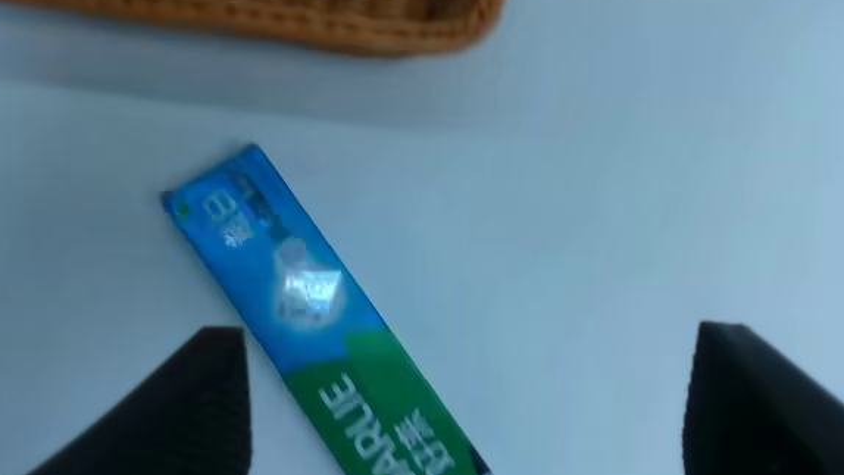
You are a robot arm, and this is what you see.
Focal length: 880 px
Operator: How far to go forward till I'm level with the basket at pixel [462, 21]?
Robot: roughly 33.1 centimeters
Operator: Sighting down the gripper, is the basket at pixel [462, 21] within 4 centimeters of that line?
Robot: yes
